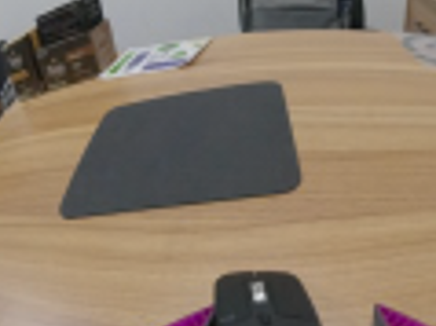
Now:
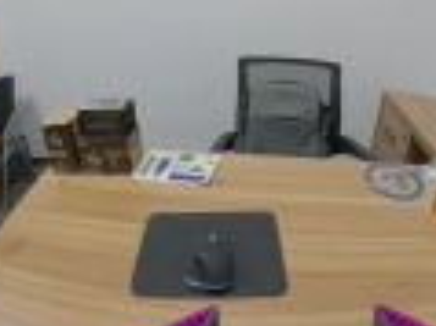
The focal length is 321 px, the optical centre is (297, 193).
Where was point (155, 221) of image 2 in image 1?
[117, 114]
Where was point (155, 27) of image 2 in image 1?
out of view
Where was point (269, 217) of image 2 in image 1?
[273, 88]
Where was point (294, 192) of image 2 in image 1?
[310, 60]
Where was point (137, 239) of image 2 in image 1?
[87, 142]
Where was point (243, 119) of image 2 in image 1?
[246, 14]
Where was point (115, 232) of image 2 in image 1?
[64, 140]
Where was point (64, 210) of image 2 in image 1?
[19, 133]
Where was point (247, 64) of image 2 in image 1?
out of view
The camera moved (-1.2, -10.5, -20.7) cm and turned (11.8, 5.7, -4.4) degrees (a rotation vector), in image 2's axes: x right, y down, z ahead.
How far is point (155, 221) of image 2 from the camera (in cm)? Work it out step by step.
In image 1: (117, 114)
Lens distortion: too large to triangulate
Estimated depth: about 58.2 cm
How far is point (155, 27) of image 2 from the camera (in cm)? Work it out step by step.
In image 1: out of view, so can't triangulate
Estimated depth: about 155.2 cm
